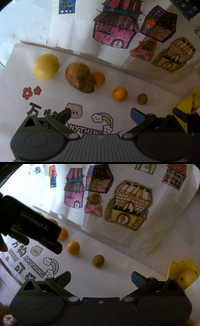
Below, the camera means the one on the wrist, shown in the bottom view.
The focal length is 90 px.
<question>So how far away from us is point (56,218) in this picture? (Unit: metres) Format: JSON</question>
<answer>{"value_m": 0.298}</answer>
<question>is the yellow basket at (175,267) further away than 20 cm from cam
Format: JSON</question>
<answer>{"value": false}</answer>
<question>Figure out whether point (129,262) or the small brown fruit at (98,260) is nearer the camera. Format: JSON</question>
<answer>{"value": "small brown fruit at (98,260)"}</answer>
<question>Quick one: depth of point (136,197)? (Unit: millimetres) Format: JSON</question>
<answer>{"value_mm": 143}</answer>
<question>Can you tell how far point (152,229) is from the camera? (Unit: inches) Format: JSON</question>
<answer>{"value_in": 6.7}</answer>
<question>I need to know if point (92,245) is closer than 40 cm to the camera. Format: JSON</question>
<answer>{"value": true}</answer>
